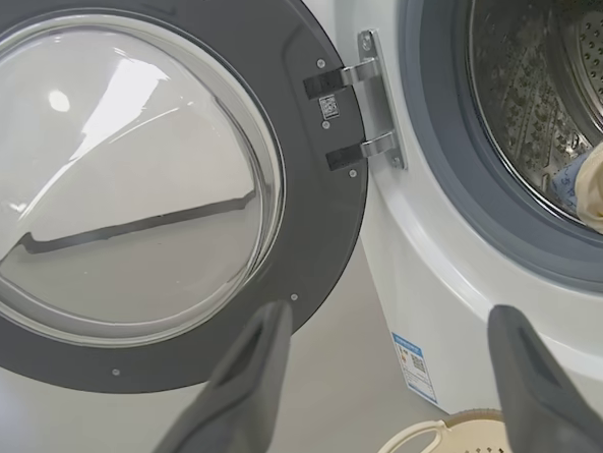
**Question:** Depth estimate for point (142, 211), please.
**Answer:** 0.484 metres

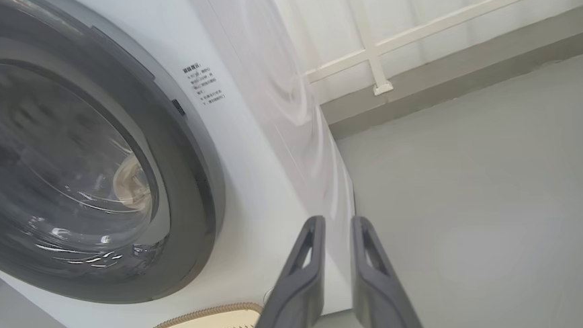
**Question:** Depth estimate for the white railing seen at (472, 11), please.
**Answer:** 1.178 metres

